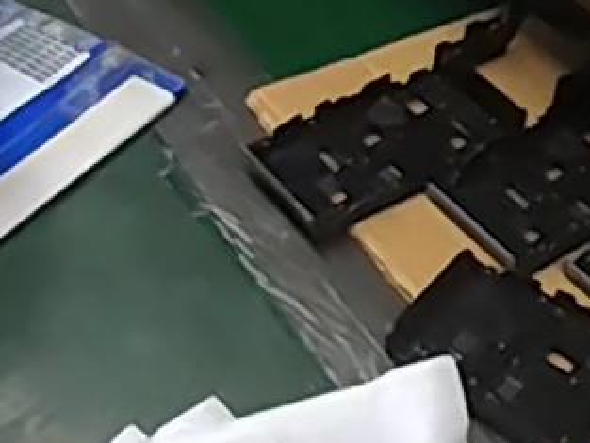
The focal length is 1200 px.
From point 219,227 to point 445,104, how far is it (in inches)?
6.11

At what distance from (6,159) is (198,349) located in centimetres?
17.8

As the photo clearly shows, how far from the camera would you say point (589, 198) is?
2.100ft

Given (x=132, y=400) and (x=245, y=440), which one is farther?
(x=132, y=400)

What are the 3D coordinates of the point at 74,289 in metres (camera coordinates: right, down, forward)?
(-0.112, 0.034, 0.632)

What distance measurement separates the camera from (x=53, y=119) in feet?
2.335

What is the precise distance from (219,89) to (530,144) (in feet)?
0.635

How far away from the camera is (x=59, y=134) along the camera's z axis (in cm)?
70.3

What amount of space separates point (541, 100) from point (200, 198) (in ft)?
0.676

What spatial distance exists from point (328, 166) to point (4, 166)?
182 millimetres

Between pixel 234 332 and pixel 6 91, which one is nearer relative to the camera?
pixel 234 332

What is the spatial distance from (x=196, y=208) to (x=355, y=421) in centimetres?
26.4

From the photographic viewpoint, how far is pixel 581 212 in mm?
633

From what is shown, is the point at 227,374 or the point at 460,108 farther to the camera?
the point at 460,108

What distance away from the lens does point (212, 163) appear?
688mm

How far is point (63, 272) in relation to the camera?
0.639 meters

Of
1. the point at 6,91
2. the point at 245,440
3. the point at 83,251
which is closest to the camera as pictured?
the point at 245,440

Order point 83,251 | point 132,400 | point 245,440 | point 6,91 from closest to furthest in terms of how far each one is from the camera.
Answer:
point 245,440 < point 132,400 < point 83,251 < point 6,91

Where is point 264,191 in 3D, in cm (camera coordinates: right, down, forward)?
(-1.6, -1.7, 67.1)

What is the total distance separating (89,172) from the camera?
68.6cm

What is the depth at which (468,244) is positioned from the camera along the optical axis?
2.008 ft

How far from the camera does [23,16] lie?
796 mm

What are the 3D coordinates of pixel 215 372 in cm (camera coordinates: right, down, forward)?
(-3.7, 7.2, 58.6)
